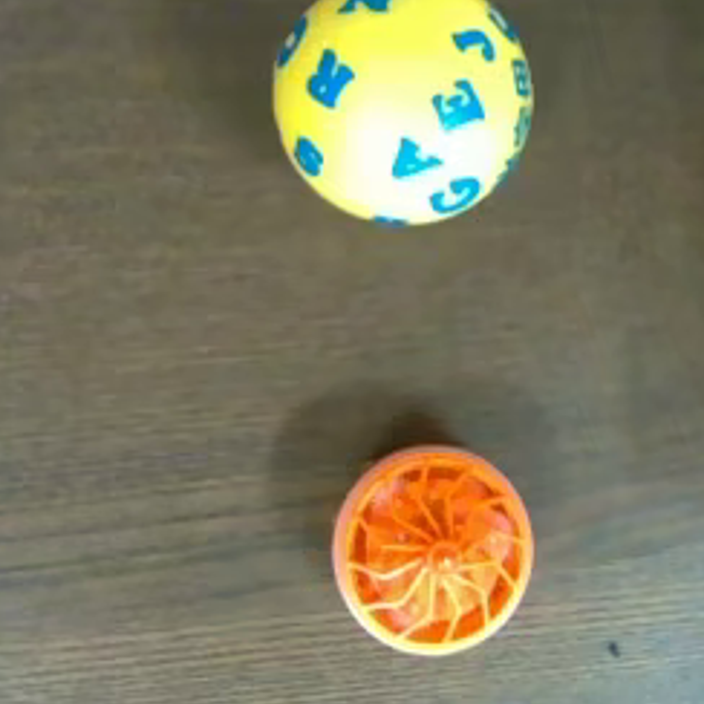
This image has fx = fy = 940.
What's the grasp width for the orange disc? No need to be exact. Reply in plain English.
Measured across, the orange disc comes to 51 mm.
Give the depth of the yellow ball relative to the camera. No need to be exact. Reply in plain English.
In this image, the depth of the yellow ball is roughly 216 mm.
